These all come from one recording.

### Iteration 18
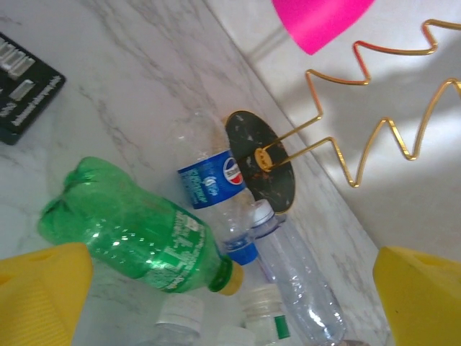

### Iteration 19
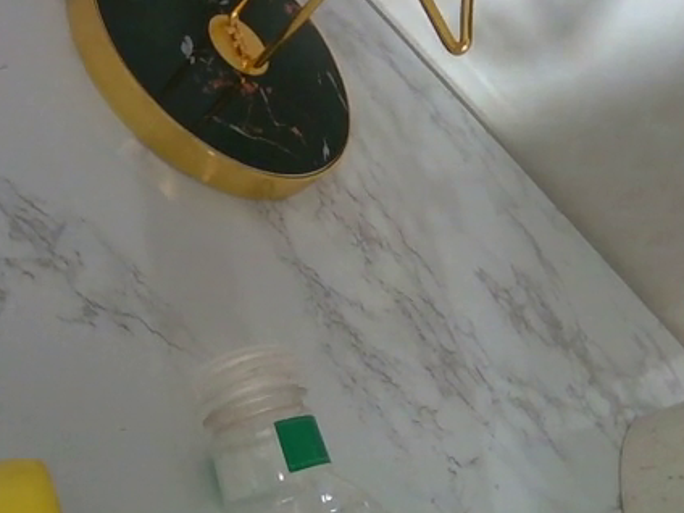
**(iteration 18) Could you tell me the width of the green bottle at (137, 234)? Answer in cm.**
5.6

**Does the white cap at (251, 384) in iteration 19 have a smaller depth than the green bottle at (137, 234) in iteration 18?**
No

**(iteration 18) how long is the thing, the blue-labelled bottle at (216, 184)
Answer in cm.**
15.3

